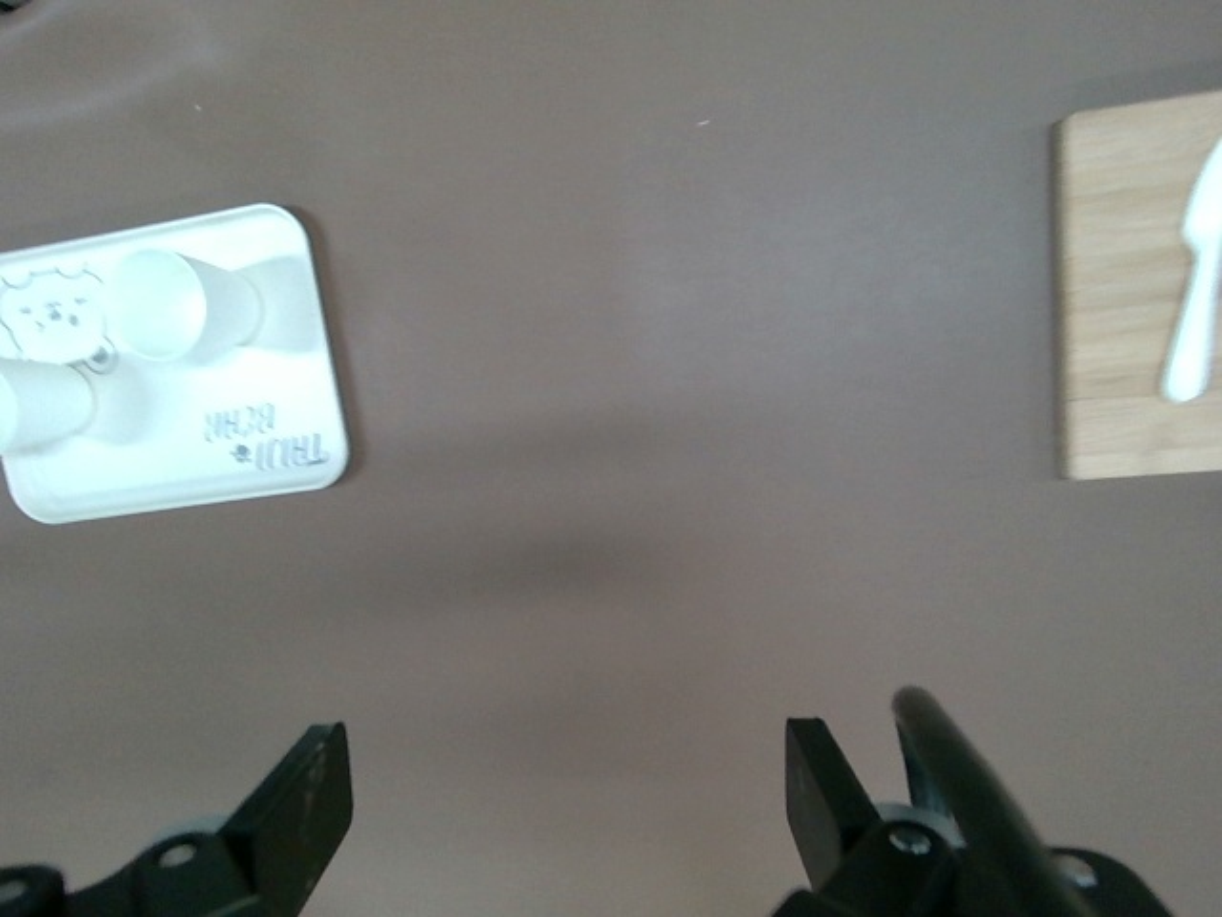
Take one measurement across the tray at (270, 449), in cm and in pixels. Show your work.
Real size ≈ 22.4 cm
Opposite edges: (132, 229), (185, 507)
Size in the image = √((185 − 132)² + (507 − 229)²) = 283 px
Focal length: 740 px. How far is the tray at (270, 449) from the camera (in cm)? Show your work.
Depth = focal length × real size / size in the image = 740 × 22.4 / 283 = 58.6 cm
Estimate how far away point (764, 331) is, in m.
0.53
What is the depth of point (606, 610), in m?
0.57
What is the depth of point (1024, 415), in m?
0.51
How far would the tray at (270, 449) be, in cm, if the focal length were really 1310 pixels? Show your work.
Depth = focal length × real size / size in the image = 1310 × 22.4 / 283 = 103.7 cm
